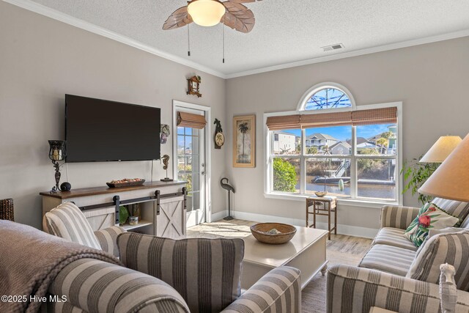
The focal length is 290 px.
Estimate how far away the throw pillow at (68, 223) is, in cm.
167.9
